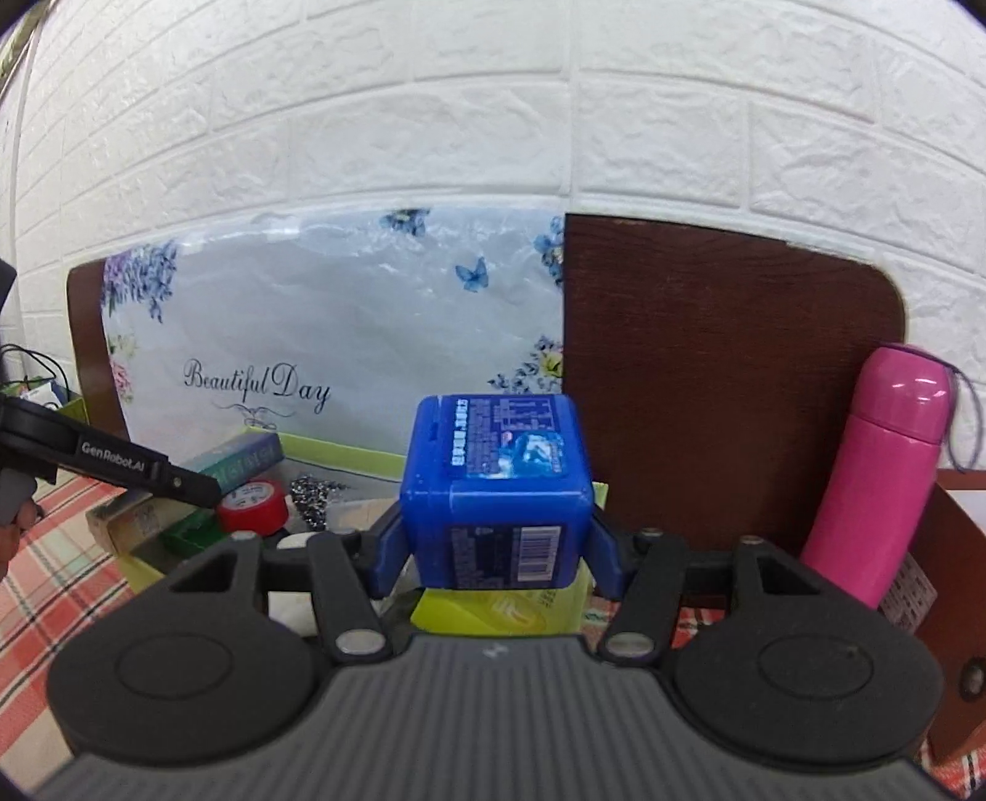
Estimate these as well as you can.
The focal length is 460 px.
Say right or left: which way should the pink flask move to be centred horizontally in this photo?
left

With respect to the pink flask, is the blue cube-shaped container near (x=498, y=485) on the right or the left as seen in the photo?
left

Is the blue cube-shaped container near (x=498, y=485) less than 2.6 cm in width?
no

